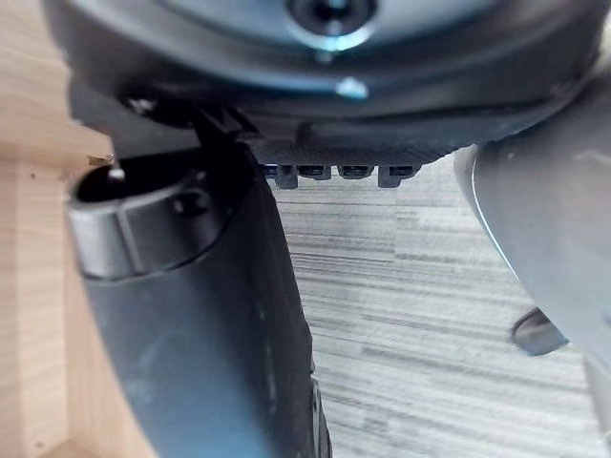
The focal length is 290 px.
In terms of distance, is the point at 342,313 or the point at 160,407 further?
the point at 342,313

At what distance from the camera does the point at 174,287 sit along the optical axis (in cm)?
4.4

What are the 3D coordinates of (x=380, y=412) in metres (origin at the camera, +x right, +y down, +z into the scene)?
(0.150, 0.391, 0.634)

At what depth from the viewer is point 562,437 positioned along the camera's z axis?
19.89 inches

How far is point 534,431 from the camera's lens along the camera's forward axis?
523mm

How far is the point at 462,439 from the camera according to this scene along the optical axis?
0.571 meters

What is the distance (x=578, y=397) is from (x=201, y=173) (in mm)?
726

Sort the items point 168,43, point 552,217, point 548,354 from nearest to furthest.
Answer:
point 168,43
point 552,217
point 548,354

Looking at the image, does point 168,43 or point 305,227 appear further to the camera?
point 305,227

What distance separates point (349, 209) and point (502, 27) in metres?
0.610

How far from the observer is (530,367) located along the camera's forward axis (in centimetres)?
52.3

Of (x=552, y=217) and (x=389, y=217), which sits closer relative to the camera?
(x=552, y=217)

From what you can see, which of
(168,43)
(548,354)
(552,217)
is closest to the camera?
(168,43)

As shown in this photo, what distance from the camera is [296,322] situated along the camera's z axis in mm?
70

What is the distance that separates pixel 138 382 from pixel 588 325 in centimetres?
9.1

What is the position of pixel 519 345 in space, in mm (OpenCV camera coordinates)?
(380, 204, 527)

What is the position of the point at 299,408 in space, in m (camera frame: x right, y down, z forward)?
(-0.003, 0.041, 0.068)

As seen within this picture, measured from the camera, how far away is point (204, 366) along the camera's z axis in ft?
0.161

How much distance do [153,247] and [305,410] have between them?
0.183 feet

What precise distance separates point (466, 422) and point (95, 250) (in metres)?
0.725

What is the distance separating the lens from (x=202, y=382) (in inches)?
1.97

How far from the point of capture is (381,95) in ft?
0.157

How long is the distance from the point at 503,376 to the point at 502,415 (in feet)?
0.253
